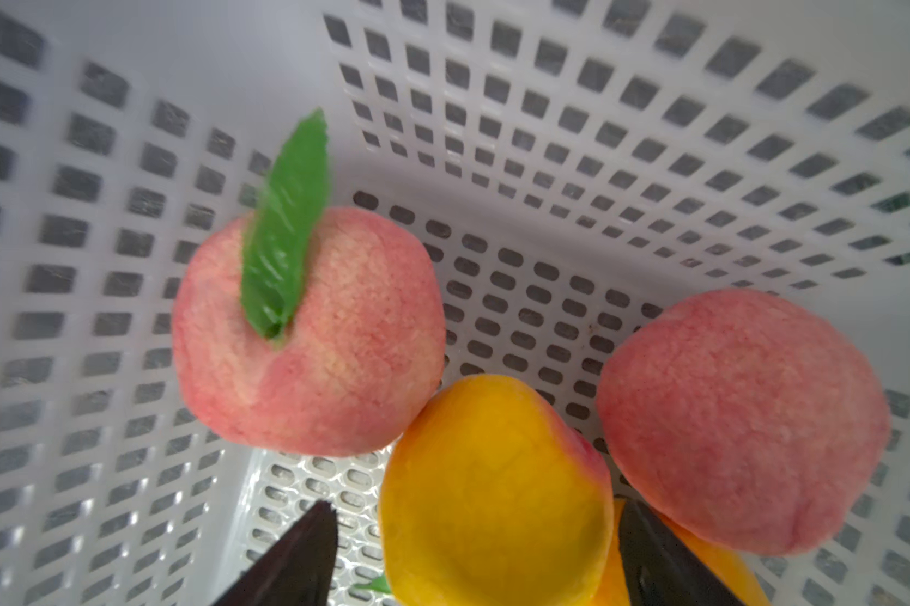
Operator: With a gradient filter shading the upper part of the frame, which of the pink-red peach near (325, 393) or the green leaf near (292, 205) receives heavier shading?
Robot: The green leaf
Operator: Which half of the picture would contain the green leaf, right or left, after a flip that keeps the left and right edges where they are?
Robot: Left
